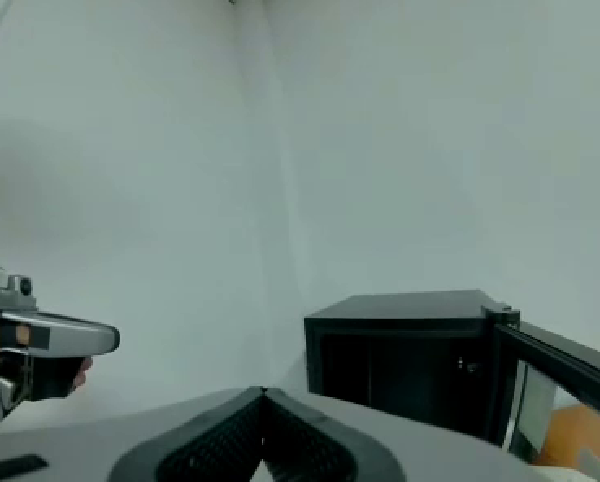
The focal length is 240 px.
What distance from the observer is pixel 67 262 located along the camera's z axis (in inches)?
14.91

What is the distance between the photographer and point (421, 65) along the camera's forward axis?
0.717 m

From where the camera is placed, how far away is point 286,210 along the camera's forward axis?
89.0 cm

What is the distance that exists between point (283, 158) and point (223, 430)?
933 mm

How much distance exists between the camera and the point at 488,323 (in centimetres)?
33.8

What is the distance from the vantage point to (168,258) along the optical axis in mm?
605

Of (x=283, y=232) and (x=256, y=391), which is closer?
(x=256, y=391)

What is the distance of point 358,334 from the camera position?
1.452 ft

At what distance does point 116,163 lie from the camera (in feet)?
1.673

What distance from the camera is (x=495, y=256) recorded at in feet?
2.006

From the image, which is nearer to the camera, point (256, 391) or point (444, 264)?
point (256, 391)

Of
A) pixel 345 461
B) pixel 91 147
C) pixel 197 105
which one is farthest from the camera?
pixel 197 105

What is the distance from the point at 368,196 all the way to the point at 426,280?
319 mm

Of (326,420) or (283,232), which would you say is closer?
(326,420)

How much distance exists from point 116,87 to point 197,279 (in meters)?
0.602

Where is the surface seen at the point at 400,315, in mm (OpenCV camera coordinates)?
(191, 134, 437)

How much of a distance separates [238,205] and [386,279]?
0.568m

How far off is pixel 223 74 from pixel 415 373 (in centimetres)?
130.1

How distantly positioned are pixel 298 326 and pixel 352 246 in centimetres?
33.2

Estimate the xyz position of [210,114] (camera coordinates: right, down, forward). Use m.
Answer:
(-0.314, -0.470, 0.830)

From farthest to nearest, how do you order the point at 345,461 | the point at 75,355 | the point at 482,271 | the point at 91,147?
the point at 482,271, the point at 91,147, the point at 75,355, the point at 345,461

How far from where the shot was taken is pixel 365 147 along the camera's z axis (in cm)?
81.0

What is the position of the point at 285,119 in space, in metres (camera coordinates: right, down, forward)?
(-0.051, -0.490, 0.959)
